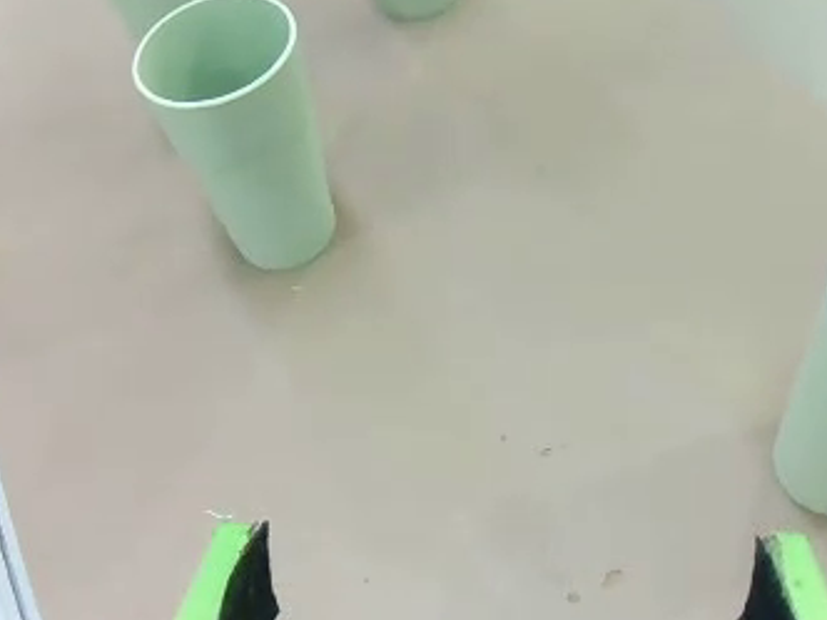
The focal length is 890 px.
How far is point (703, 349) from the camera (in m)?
0.495
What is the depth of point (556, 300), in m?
0.523
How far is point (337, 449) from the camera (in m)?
0.484
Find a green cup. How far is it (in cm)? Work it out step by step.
Pixel: (210, 70)
Edge pixels: (176, 147), (312, 118)
Apparent size = √((312 - 176)² + (147 - 118)²) = 139 px
Real size ≈ 7.4 cm
Distance = focal length × real size / apparent size = 890 × 7.4 / 139 = 47.4 cm
